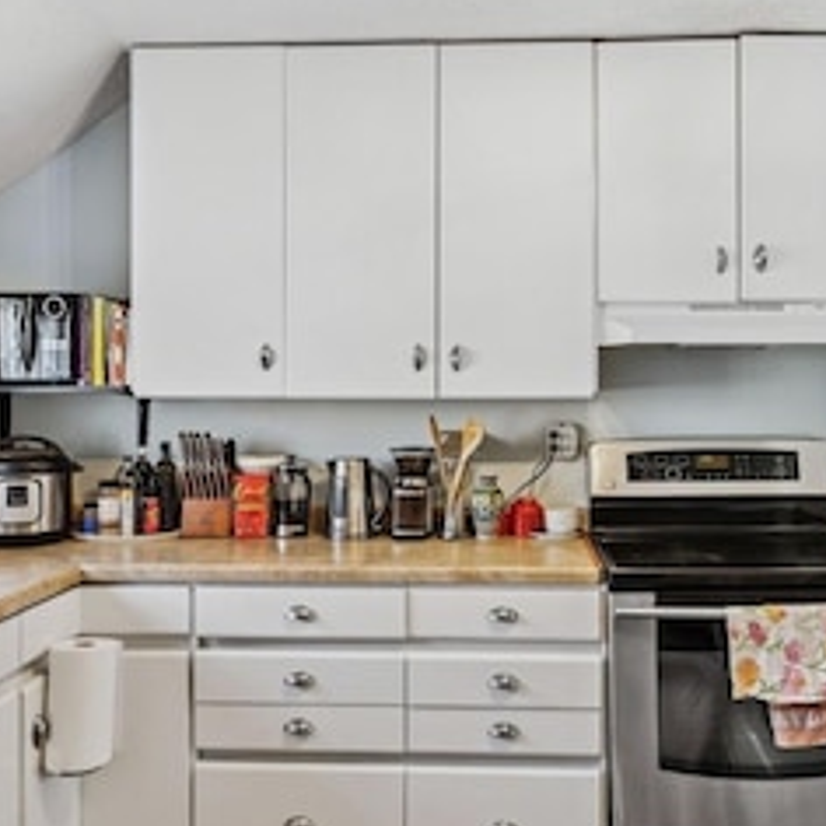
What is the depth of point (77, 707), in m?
2.381
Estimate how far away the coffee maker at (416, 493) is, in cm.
296.9
